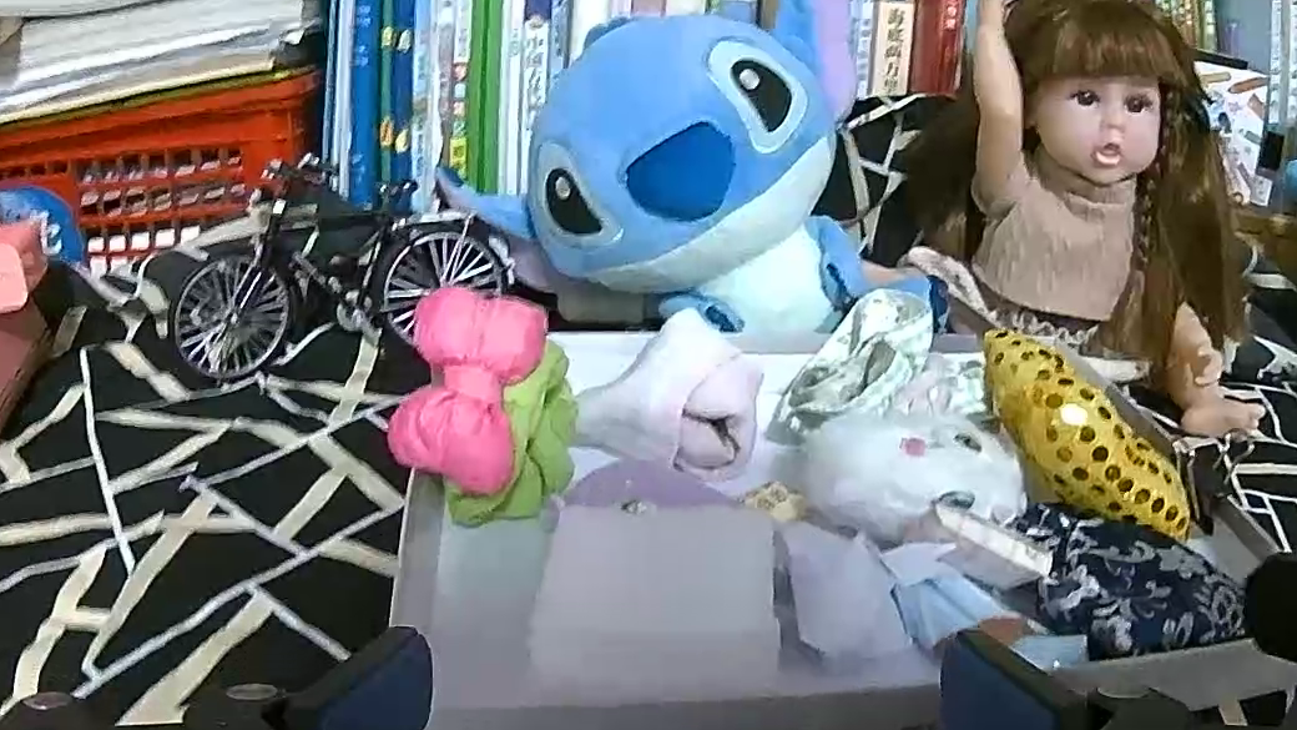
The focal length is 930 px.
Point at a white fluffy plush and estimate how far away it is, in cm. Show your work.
Location: (874, 471)
Edge pixels: (801, 479), (1022, 479)
Size in the image = 1022 − 801 = 221 px
Actual size ≈ 8.0 cm
Distance = focal length × actual size / size in the image = 930 × 8.0 / 221 = 33.7 cm
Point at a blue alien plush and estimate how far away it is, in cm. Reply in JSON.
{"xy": [681, 156], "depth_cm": 38.2}
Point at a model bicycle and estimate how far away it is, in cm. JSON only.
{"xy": [369, 262], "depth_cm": 44.8}
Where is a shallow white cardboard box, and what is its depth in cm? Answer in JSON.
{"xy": [465, 584], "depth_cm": 30.4}
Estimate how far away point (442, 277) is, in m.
0.467
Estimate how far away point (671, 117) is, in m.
0.376
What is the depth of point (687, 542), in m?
0.253
